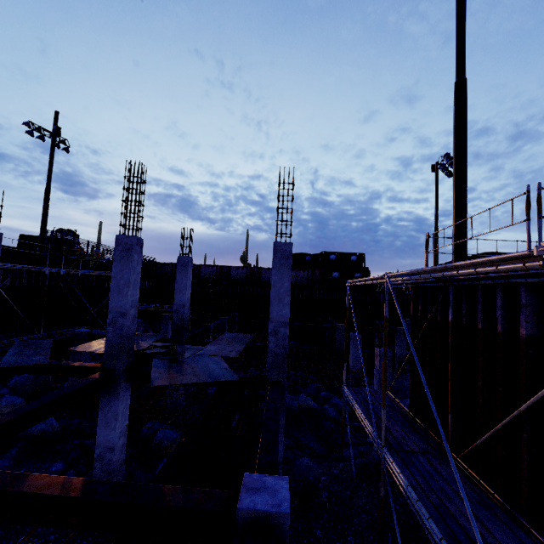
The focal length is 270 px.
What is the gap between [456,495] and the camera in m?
4.79

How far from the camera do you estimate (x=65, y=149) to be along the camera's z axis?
20672 millimetres

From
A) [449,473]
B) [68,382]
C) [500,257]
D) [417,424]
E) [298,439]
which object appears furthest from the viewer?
[68,382]

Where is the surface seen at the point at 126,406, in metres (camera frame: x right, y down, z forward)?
(-4.62, 4.27, 8.62)

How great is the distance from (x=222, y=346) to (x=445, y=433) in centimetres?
856

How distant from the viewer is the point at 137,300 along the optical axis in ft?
29.4

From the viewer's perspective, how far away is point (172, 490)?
11.5 feet

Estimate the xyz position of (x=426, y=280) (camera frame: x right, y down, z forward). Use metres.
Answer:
(4.25, 0.25, 7.50)

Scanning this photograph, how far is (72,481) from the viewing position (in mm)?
3576

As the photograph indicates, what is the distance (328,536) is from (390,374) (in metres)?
7.56

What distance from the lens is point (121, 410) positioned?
27.5ft

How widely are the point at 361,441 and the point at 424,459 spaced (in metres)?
7.04

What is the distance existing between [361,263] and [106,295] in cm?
3042

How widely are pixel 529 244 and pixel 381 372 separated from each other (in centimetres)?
954

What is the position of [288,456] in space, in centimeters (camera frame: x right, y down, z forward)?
(62, 688, 1012)

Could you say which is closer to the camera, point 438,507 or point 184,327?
point 438,507

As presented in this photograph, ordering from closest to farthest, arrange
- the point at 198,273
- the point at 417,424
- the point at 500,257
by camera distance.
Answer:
the point at 500,257, the point at 417,424, the point at 198,273

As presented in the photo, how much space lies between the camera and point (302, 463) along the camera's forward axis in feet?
31.0

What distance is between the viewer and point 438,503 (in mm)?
4590

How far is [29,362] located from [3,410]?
6.67 meters

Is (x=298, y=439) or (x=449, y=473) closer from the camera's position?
(x=449, y=473)

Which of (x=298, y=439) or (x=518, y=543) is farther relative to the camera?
(x=298, y=439)

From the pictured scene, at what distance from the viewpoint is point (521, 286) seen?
4633 mm
